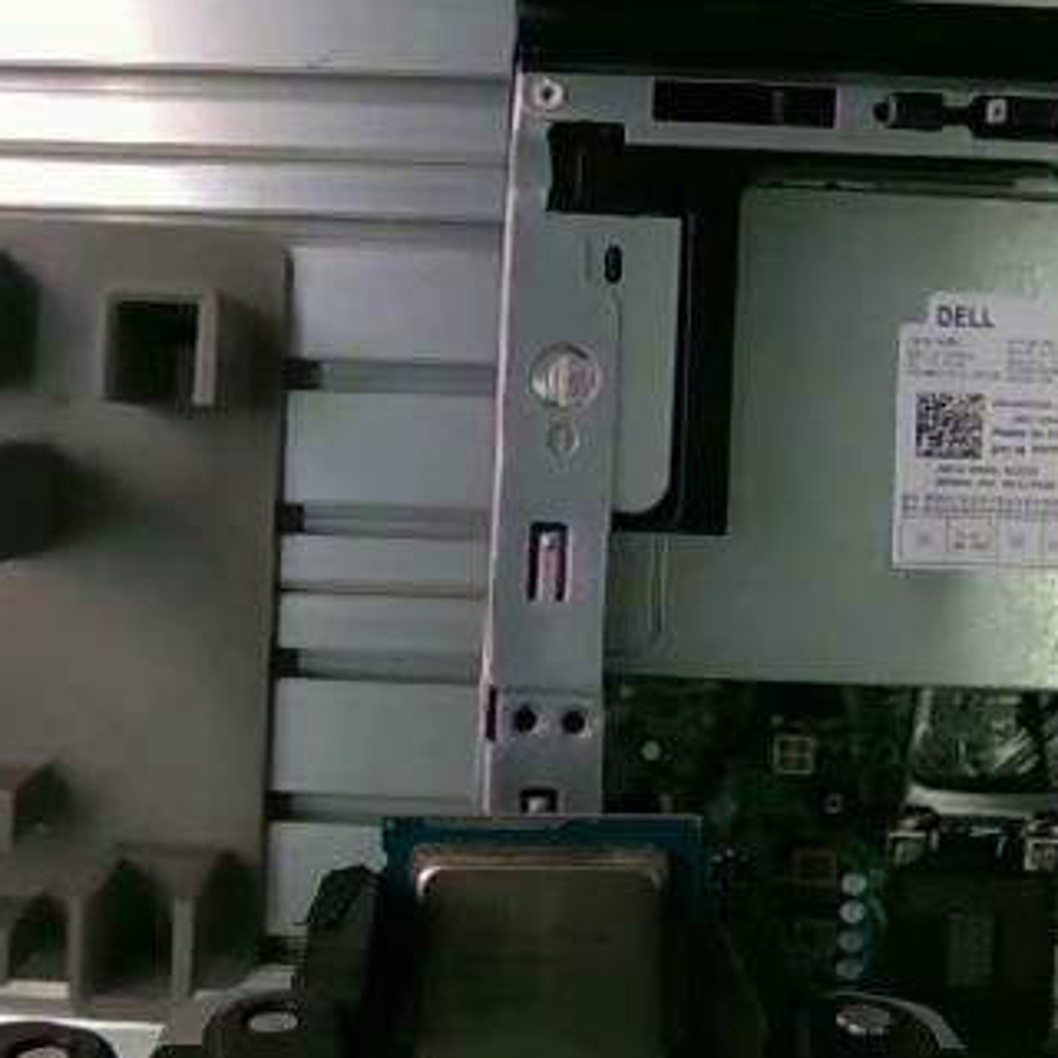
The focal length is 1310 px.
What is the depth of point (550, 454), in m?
0.189
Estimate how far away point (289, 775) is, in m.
0.361
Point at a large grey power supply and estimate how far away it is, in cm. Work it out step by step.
Position in the image: (963, 345)
Endpoints: (993, 686), (1021, 16)
Size in the image = √((1021 − 993)² + (686 − 16)²) = 671 px
Actual size ≈ 10.1 cm
Depth = focal length × actual size / size in the image = 1310 × 10.1 / 671 = 19.7 cm
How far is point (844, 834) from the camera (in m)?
0.340
